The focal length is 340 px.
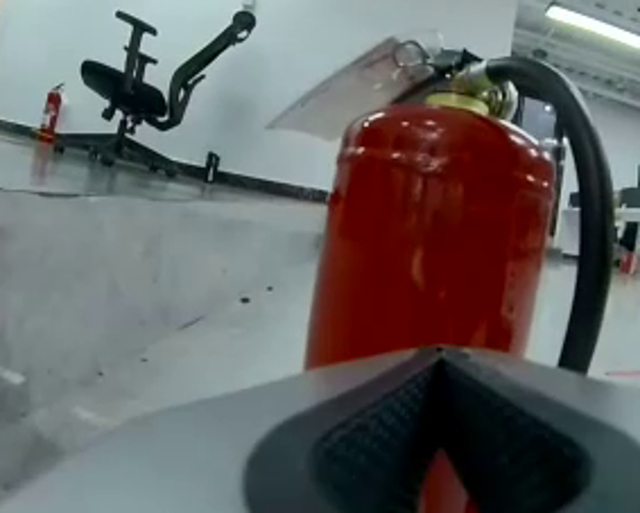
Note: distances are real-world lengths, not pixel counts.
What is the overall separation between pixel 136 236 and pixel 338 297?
1.791 feet

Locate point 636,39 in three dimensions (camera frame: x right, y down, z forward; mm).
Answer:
(2785, -1939, 1776)

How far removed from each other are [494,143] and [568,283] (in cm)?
258.6

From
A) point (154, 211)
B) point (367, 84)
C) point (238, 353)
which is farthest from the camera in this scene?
point (238, 353)

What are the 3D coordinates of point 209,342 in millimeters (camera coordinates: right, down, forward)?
(-237, 183, 769)

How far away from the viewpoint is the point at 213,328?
2.756 ft

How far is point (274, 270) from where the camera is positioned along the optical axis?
4.440 ft

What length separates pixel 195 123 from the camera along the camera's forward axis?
2294mm

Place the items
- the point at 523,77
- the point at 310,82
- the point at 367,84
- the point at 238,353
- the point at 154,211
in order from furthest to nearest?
the point at 310,82
the point at 238,353
the point at 154,211
the point at 367,84
the point at 523,77

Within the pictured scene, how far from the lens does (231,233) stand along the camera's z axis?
95.4cm

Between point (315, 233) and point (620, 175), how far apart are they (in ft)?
14.557

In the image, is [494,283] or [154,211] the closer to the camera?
[494,283]

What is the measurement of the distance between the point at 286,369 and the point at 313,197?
158.4cm

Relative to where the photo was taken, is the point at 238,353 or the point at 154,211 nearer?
the point at 154,211

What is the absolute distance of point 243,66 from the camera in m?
2.173

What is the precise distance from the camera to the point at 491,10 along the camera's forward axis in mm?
1738

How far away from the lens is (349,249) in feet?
0.522

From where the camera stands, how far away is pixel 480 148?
0.404ft

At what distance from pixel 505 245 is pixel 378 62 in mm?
135

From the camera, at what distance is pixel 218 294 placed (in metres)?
0.953

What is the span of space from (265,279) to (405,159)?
45.87 inches

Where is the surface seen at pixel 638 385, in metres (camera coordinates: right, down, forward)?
(0.739, 0.377, 0.604)

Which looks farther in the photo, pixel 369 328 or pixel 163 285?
pixel 163 285
